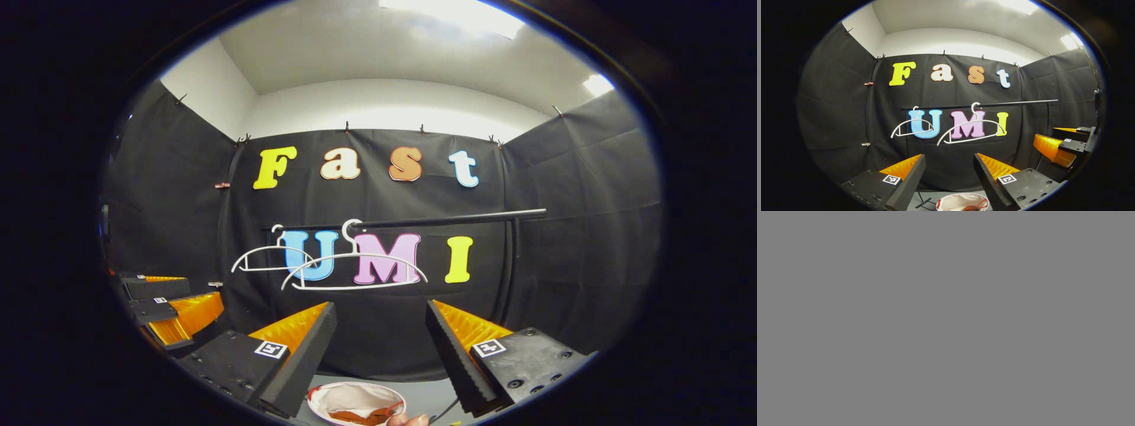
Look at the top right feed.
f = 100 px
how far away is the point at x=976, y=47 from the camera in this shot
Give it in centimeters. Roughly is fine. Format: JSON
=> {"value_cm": 152}
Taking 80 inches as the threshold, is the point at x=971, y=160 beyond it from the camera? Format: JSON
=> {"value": false}
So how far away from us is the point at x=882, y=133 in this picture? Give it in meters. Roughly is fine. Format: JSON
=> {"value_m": 0.86}
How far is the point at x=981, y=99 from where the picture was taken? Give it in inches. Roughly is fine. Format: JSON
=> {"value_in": 42}
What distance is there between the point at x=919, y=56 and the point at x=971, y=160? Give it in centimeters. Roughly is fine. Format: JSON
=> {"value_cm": 145}
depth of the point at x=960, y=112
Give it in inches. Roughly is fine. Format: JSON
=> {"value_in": 39}
